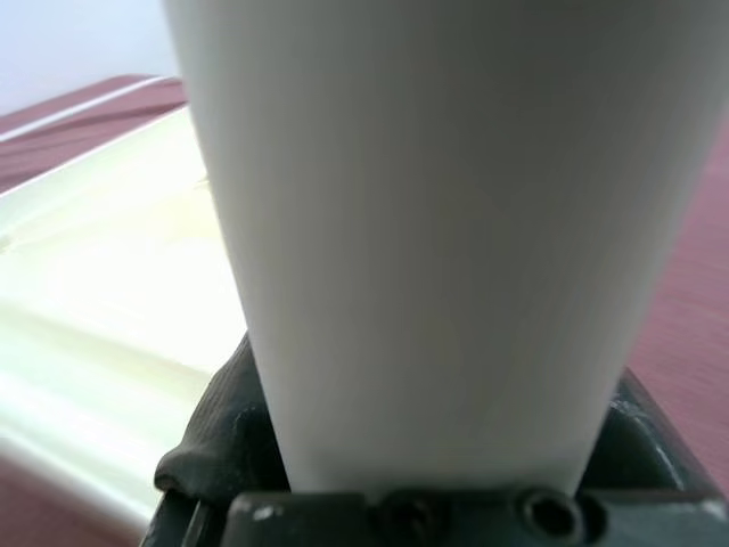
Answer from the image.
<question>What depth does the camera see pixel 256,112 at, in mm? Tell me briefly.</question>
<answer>I'd estimate 50 mm.</answer>
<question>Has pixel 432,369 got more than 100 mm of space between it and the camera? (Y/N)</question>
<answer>N</answer>
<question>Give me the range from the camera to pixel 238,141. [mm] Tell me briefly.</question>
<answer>I'd say 54 mm.</answer>
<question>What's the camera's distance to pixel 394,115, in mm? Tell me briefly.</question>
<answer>Looks like 46 mm.</answer>
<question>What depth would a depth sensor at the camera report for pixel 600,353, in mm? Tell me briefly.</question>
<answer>It's roughly 62 mm from the lens.</answer>
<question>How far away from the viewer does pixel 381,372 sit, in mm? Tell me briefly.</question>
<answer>61 mm or so.</answer>
